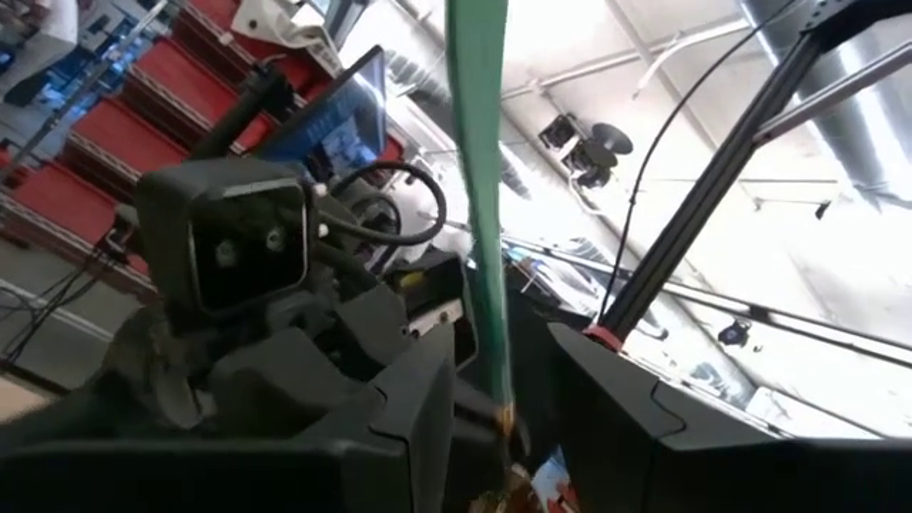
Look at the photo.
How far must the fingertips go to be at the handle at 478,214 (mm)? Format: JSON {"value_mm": 33}
